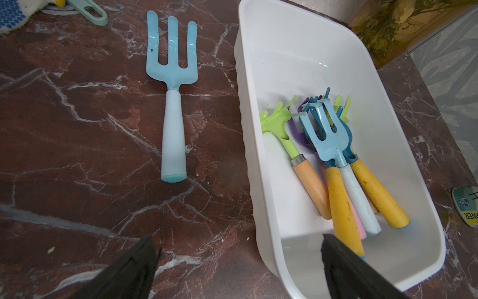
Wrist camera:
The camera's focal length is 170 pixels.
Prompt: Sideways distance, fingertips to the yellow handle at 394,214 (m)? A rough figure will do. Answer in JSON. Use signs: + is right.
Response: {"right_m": 0.22}

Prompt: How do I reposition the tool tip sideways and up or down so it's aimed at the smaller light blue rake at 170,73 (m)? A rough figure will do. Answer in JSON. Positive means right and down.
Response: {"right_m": -0.09, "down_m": -0.07}

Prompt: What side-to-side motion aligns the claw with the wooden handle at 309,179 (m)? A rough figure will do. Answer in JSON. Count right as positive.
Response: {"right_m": 0.10}

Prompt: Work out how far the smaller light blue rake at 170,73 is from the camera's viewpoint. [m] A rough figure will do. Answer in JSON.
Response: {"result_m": 0.22}

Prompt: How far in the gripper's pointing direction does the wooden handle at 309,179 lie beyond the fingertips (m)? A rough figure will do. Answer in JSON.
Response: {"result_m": 0.12}

